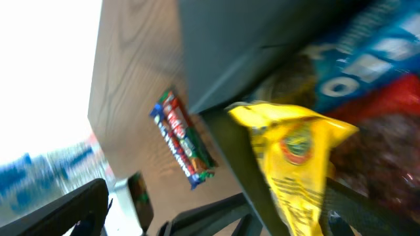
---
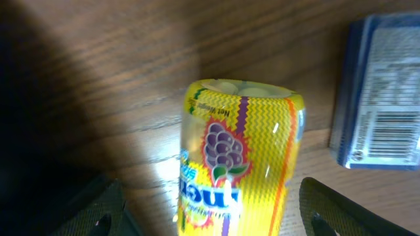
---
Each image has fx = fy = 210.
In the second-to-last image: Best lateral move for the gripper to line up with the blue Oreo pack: right.
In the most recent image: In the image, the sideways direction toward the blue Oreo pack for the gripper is right.
